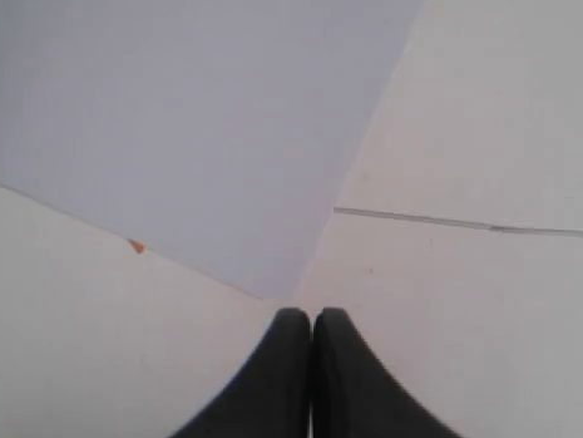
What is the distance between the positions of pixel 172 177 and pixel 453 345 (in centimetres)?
16.9

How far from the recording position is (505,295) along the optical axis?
27.3 cm

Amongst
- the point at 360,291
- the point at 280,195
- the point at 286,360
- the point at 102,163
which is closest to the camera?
the point at 286,360

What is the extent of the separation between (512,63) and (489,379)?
0.151 m

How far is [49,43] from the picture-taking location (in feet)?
1.268

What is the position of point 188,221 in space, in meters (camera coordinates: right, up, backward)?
(-0.054, -0.001, -0.326)

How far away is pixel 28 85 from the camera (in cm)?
38.2

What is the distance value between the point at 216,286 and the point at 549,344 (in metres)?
0.157

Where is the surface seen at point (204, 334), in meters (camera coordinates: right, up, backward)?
(-0.043, -0.057, -0.308)

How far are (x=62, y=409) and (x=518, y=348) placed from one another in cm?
22.4

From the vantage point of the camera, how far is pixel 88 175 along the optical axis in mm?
352

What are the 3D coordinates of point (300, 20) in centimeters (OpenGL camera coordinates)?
(0.5, 11.0, -34.1)

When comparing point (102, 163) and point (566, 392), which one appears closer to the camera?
point (566, 392)

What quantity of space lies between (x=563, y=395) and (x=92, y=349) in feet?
0.739

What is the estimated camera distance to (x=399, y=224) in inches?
11.60

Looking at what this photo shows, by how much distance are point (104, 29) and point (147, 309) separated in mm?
175

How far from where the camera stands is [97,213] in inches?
13.52

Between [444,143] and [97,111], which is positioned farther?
[97,111]

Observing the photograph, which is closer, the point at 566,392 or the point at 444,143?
the point at 566,392

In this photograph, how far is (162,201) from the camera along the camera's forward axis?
33.4 centimetres

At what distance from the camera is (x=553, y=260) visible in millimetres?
271

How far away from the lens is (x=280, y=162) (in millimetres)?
321

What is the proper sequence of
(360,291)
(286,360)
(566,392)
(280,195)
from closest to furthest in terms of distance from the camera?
(286,360) < (566,392) < (360,291) < (280,195)
